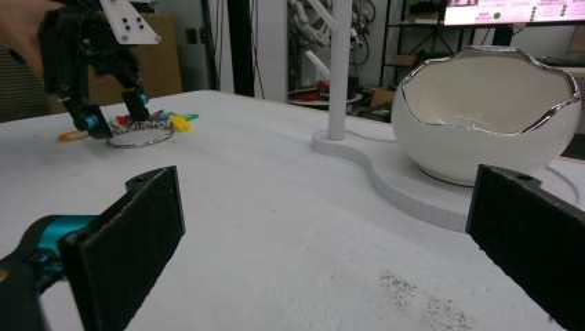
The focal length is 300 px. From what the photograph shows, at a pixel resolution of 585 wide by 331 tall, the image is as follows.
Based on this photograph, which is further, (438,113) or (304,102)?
(304,102)

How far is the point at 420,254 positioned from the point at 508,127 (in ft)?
0.516

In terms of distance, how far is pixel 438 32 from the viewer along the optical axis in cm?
282.1

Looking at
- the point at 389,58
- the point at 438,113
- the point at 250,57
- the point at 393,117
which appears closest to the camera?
the point at 393,117

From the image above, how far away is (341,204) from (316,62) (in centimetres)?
18.7

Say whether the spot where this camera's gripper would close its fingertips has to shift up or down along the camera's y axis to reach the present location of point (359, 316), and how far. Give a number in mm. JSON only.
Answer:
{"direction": "down", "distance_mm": 68}

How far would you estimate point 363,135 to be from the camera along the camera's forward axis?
368 millimetres

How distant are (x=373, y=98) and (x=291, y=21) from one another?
3.446 ft

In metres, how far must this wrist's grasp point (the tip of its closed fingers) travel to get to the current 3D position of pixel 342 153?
0.231

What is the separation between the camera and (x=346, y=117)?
19.31 inches

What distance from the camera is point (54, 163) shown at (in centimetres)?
33.5

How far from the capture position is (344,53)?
12.66 inches

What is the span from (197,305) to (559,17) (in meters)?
1.768

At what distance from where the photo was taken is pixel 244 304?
15.5 centimetres

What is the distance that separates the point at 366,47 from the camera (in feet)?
10.765

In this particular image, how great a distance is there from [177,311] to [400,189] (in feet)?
0.591

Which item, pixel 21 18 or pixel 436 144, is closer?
pixel 436 144

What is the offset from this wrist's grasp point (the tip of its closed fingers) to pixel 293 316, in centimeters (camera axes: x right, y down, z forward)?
(-0.8, 6.9, 3.6)

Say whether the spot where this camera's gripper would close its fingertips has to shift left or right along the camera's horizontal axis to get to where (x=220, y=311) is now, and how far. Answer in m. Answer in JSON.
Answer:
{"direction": "left", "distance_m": 0.046}

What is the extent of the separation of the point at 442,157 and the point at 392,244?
0.084m

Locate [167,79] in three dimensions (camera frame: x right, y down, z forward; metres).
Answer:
(-0.838, -0.578, 2.012)

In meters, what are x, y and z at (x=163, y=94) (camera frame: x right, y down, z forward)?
(-0.870, -0.478, 2.022)

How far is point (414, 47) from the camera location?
3109mm

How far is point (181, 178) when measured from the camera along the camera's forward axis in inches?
11.62

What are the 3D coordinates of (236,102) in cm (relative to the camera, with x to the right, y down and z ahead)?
(-11.4, -12.8, 61.6)

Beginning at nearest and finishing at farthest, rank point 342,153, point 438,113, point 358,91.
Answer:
point 438,113 → point 342,153 → point 358,91

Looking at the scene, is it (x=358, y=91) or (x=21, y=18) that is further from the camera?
(x=358, y=91)
